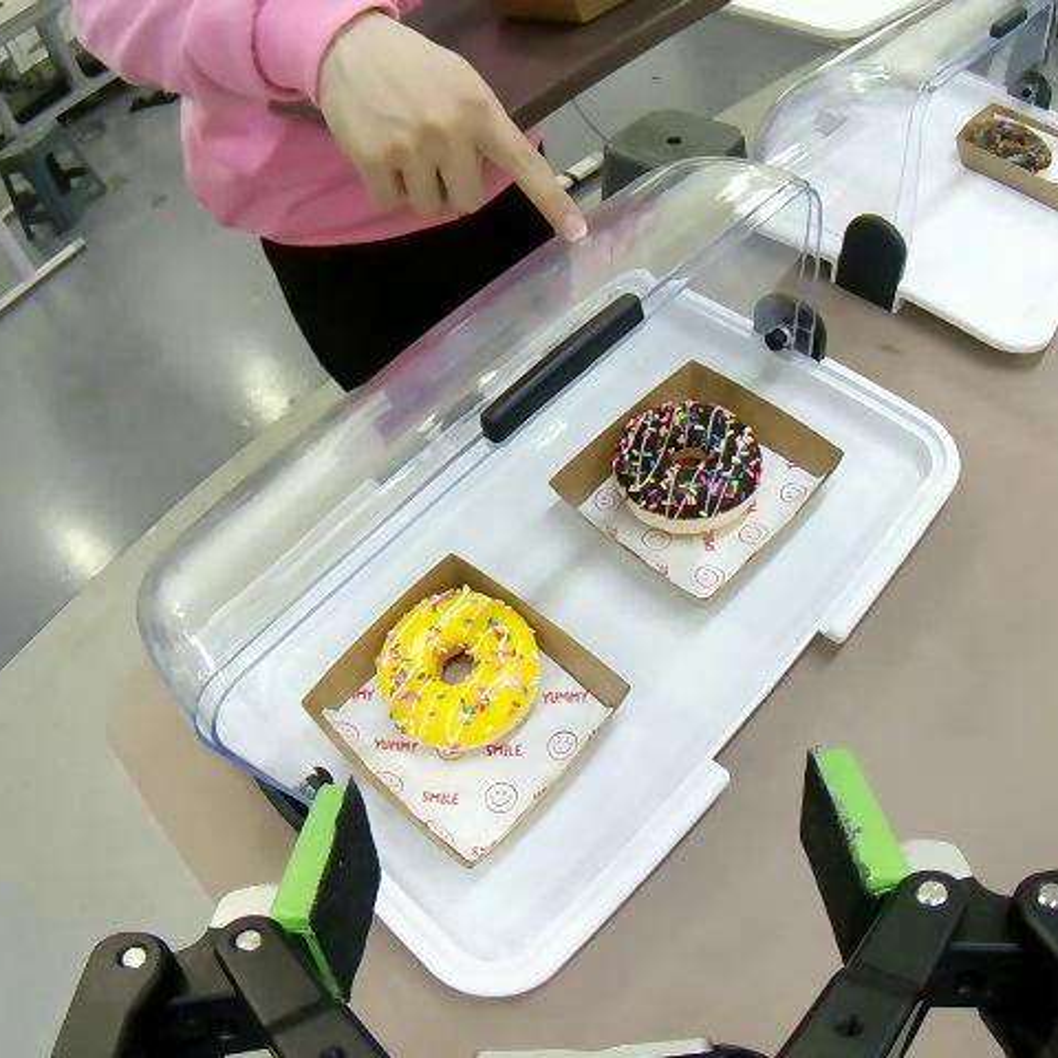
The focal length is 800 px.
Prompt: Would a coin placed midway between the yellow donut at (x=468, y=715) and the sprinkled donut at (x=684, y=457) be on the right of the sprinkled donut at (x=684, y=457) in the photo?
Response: no

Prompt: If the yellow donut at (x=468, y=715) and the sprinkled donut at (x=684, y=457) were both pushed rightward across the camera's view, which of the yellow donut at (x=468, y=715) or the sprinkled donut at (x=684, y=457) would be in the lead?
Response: the sprinkled donut

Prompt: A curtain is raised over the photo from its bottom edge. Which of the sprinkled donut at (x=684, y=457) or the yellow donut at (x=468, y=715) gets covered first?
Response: the yellow donut

